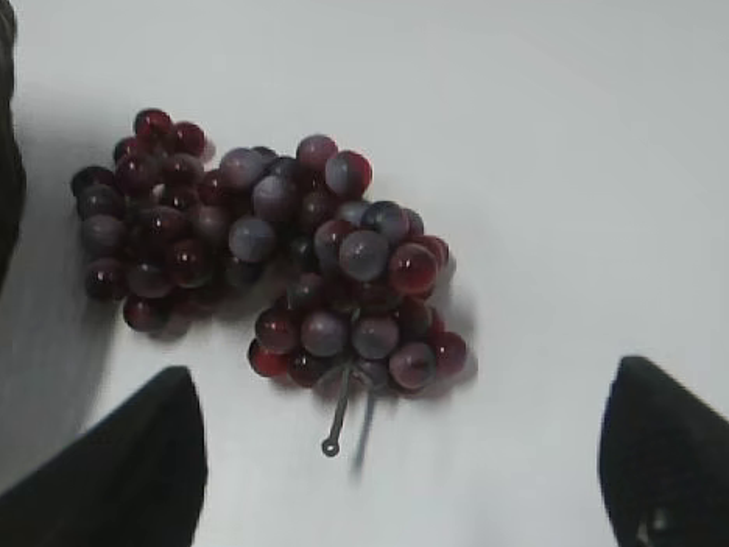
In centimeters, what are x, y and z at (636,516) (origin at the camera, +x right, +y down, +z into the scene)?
(3.8, 3.4, 10.5)

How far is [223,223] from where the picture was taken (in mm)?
293

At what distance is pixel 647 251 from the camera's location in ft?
1.080

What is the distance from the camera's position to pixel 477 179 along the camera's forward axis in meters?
0.353

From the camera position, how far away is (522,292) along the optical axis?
0.325 meters

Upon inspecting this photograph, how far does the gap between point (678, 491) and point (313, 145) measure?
0.770ft

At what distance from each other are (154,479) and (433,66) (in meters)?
0.320

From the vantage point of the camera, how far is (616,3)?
0.396 m

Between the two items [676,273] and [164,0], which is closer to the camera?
[676,273]

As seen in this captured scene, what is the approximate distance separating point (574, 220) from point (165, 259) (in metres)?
0.176

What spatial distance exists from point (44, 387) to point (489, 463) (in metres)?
0.182

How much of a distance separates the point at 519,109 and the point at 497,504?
0.617 ft

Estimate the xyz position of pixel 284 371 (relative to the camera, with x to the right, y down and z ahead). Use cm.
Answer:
(-3.1, 3.8, 29.6)

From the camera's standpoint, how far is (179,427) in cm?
11.1

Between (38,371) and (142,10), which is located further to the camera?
(142,10)

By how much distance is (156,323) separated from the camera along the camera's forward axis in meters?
0.313

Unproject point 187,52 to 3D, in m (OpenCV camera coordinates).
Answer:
(-0.091, -0.114, 0.402)

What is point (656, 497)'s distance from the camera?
0.322ft

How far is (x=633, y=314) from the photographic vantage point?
0.316 meters

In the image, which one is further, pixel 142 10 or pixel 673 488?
pixel 142 10

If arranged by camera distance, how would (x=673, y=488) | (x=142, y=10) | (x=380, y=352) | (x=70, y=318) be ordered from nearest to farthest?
(x=673, y=488) < (x=380, y=352) < (x=70, y=318) < (x=142, y=10)

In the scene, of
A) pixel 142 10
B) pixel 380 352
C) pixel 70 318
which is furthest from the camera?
pixel 142 10

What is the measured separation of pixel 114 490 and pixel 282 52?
0.338 metres
